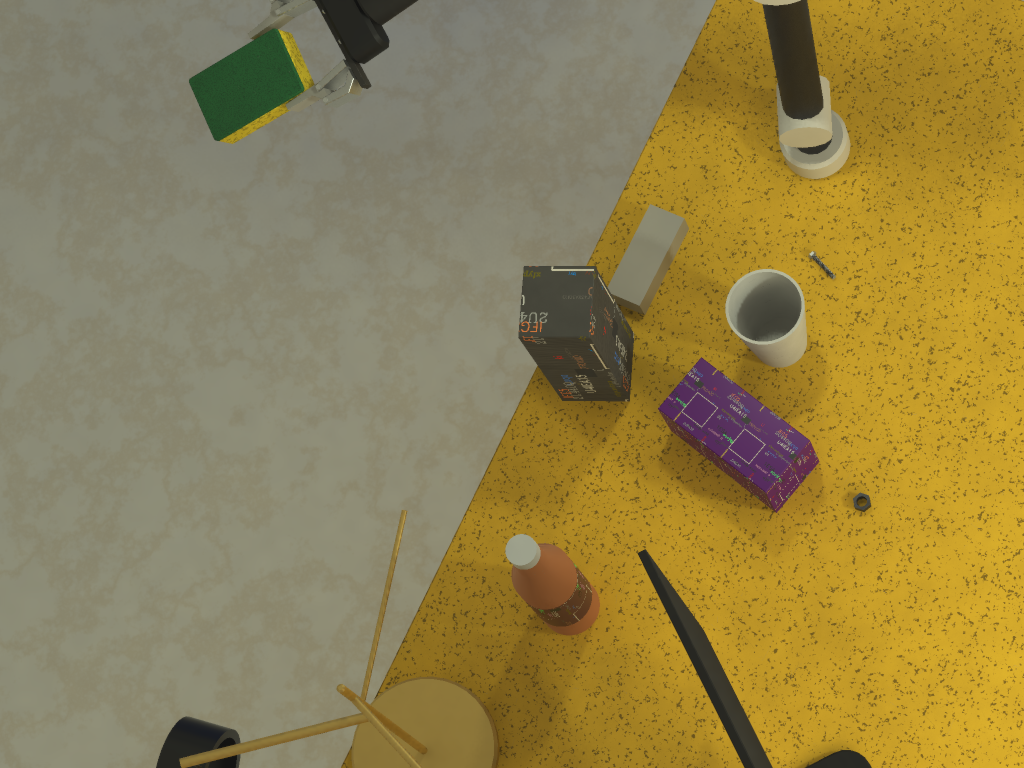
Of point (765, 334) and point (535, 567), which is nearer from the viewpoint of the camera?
point (535, 567)

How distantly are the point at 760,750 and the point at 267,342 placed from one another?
138.1 centimetres

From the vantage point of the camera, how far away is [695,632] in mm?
2717

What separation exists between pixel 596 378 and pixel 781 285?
0.20m

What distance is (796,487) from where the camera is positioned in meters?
3.02

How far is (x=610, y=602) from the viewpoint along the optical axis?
3.03 m

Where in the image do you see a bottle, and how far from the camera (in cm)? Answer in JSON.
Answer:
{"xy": [552, 585], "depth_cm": 288.5}

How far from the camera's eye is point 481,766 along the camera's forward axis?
3.00 meters

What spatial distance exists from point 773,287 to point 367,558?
1012 millimetres

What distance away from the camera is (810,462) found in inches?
118.28

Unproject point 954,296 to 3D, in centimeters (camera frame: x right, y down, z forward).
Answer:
(44.5, -8.8, 304.9)

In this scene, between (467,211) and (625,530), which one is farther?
(467,211)

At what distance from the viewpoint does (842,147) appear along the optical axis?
10.128ft

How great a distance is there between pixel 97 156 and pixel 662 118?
1.19 metres

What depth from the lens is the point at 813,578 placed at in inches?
117.88

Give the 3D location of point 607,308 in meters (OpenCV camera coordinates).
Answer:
(0.094, -0.074, 2.975)

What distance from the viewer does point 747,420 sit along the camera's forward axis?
9.761ft
